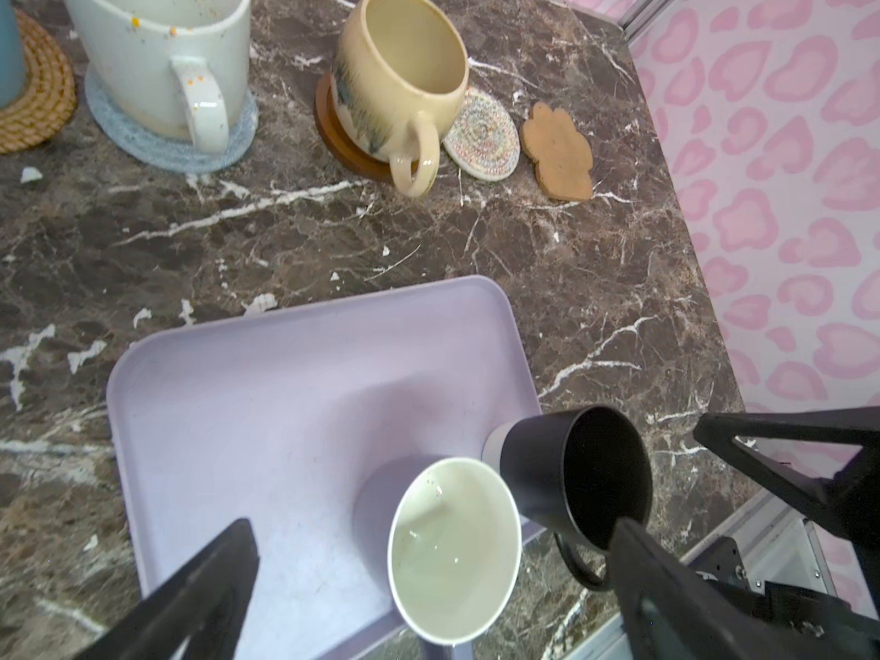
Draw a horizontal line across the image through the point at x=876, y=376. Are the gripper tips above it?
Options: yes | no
no
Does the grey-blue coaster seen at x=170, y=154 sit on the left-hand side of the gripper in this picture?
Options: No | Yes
Yes
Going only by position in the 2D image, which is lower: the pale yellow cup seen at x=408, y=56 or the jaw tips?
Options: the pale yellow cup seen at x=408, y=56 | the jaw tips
the jaw tips
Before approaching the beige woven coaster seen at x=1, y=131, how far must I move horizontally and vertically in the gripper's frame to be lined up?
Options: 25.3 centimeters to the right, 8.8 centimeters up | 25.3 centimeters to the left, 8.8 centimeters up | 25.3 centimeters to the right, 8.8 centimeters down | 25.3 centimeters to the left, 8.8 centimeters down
25.3 centimeters to the left, 8.8 centimeters up
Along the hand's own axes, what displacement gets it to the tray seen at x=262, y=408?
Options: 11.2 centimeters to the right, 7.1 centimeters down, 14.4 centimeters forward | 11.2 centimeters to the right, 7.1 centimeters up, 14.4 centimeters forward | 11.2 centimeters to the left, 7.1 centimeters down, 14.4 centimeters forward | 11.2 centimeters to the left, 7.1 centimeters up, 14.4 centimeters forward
11.2 centimeters to the left, 7.1 centimeters down, 14.4 centimeters forward
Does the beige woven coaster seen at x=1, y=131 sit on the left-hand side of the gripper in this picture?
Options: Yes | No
Yes
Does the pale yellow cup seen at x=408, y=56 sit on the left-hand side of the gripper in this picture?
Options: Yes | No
Yes
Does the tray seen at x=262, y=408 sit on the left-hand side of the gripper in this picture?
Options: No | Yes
Yes
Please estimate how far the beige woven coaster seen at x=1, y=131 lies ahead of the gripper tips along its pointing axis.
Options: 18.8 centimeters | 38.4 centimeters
18.8 centimeters
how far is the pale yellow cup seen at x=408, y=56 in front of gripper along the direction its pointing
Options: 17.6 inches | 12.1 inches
12.1 inches
